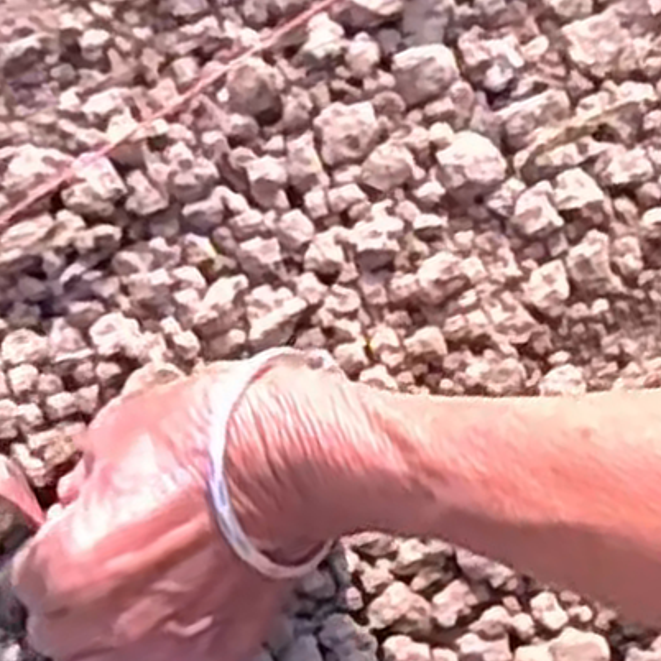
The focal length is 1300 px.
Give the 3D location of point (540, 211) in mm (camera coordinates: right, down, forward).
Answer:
(73, -42, 454)

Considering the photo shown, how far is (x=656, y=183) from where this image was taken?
18.00 inches

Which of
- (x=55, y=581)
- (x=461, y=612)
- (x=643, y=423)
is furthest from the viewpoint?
(x=461, y=612)

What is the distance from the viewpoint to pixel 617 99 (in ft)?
1.543

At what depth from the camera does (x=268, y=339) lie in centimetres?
44.7

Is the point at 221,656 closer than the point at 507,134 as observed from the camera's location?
Yes

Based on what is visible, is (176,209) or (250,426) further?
(176,209)

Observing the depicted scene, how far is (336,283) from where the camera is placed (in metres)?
0.453

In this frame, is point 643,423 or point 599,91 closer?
point 643,423

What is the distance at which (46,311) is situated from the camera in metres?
0.466

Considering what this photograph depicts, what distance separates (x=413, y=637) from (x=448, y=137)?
0.177 metres

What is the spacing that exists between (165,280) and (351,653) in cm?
14.3

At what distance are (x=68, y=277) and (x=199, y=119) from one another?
0.074 m

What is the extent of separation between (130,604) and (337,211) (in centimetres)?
16.3

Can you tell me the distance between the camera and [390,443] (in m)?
0.343

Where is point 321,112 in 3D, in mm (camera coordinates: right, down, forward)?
(-3, -77, 470)

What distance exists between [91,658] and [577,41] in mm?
274

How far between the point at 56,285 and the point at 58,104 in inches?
2.62

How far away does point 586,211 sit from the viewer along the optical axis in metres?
0.459

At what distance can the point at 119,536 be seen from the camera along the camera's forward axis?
36.9 cm

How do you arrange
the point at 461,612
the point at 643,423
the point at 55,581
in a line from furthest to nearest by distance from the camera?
the point at 461,612, the point at 55,581, the point at 643,423

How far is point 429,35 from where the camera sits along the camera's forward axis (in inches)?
18.88

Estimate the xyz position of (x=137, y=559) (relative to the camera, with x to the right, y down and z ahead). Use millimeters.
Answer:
(-54, 65, 370)
